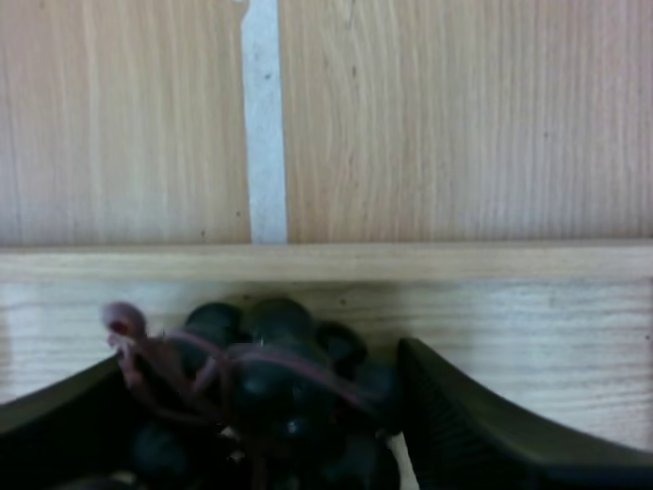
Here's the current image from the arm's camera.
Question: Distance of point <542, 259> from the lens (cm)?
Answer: About 9.8 centimetres from the camera.

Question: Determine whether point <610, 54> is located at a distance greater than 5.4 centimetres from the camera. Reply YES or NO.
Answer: YES

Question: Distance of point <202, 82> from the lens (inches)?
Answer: Roughly 4.7 inches.

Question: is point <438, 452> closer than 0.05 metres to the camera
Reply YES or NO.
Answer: NO

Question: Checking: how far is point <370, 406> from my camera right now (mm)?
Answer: Point <370, 406> sits about 91 millimetres away.

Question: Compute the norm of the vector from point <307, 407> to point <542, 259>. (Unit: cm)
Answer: Estimated: 6.7 centimetres.

